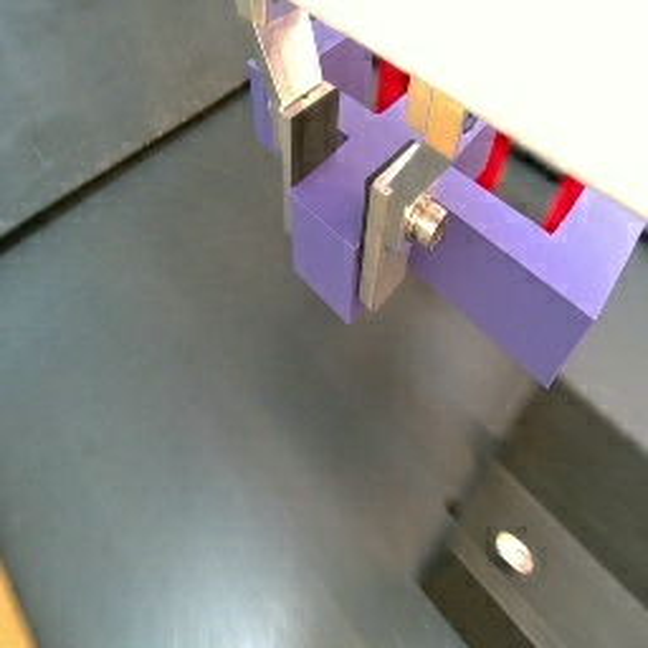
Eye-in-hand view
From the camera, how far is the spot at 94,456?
19.2 centimetres.
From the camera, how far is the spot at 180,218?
26.6 centimetres.
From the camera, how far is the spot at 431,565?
14.9 centimetres.
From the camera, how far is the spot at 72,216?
26.6 centimetres.
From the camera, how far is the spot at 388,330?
22.7 centimetres.
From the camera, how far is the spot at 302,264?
16.2 centimetres.
